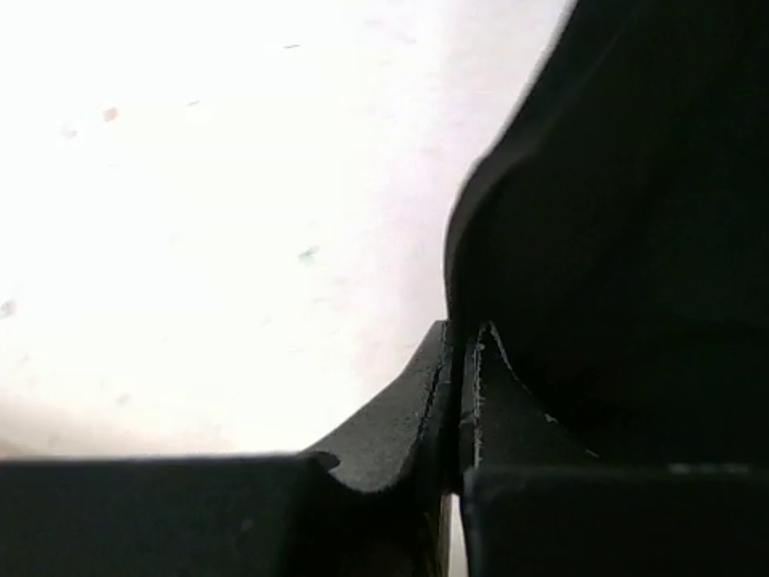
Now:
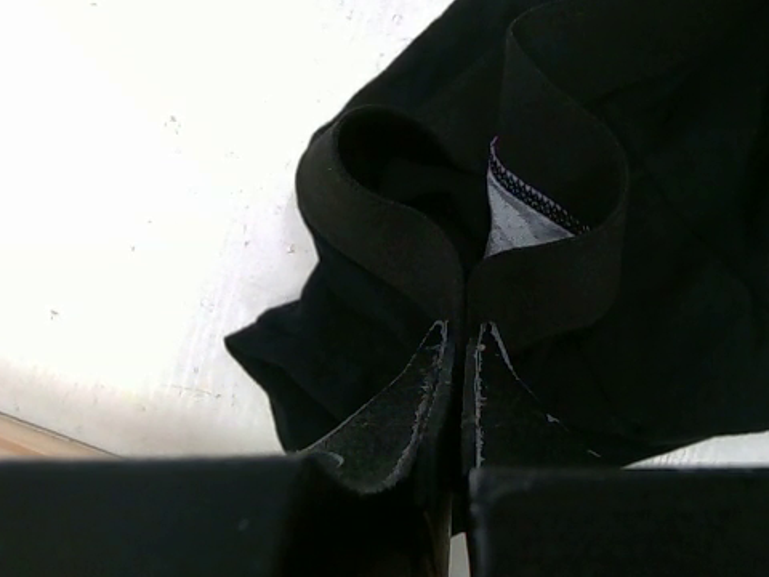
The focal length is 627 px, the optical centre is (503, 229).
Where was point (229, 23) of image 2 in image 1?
[210, 150]
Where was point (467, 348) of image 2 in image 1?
on the gripper
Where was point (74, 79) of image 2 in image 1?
[122, 216]
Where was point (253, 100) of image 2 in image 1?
[233, 205]
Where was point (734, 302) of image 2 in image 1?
[622, 303]
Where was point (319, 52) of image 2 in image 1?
[271, 157]
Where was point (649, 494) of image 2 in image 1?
on the gripper
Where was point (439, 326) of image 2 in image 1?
on the gripper
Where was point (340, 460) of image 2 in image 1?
on the gripper
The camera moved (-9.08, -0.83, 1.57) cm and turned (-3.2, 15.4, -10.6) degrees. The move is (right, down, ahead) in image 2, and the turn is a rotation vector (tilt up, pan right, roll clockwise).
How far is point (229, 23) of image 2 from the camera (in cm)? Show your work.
Same point in image 1: (210, 150)
Lens distortion: small
With the camera's turn undone = (210, 150) rotated by (3.2, -15.4, 10.6) degrees = (-7, 15)
Parallax in x = -7 − 229 = -236 px
Pixels from centre = -7 − 503 = -510 px
Depth = (focal length × move right − pixels from centre × move ahead) ÷ parallax = (627 × (-9.08) − (-510) × 1.57) ÷ (-236) = (-5693.16 − (-800.7)) ÷ (-236) = -4892.46 ÷ (-236) = 20.7 cm
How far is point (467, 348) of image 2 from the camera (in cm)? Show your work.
Same point in image 1: it moves with the camera, so can't triangulate
Depth ≈ 12.5 cm
